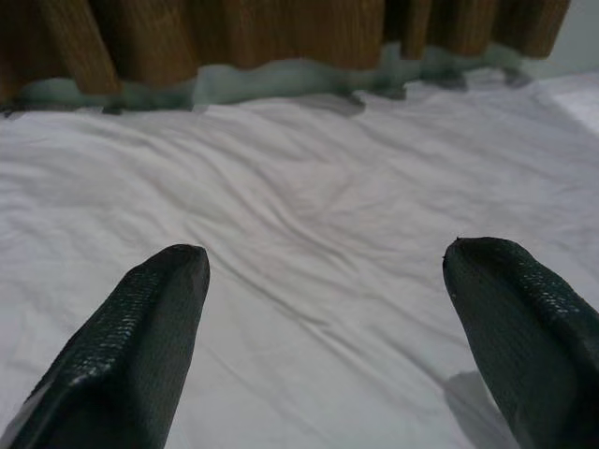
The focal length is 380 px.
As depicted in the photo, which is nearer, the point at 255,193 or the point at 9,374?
the point at 9,374

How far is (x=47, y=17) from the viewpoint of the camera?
2.044 feet

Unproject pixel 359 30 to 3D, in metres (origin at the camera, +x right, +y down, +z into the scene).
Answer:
(0.102, -0.350, 0.684)

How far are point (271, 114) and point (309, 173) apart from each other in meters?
0.23

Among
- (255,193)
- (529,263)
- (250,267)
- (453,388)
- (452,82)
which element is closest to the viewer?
(529,263)

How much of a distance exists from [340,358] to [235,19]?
65.4cm

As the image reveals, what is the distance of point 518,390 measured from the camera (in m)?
0.07

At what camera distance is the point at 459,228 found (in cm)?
52.7

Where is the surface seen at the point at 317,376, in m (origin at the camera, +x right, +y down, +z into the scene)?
(0.014, 0.148, 0.365)

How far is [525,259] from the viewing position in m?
0.08

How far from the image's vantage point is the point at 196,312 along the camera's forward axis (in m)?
0.10

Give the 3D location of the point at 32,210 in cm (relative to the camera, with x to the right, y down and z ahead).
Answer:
(-40.1, -2.0, 55.6)

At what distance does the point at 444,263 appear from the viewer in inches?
4.14

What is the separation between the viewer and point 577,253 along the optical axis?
0.48 meters

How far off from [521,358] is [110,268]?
49.4cm

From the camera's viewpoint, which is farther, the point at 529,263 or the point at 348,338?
the point at 348,338

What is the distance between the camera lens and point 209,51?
0.79 metres

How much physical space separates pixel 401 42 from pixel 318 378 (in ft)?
2.26

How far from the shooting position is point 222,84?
2.752 feet

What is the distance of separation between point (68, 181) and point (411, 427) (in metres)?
0.60

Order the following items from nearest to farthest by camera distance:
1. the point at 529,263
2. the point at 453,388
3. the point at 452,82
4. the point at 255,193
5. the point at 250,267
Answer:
the point at 529,263
the point at 453,388
the point at 250,267
the point at 255,193
the point at 452,82

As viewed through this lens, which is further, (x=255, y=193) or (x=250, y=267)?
(x=255, y=193)

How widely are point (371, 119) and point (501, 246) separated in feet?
2.40
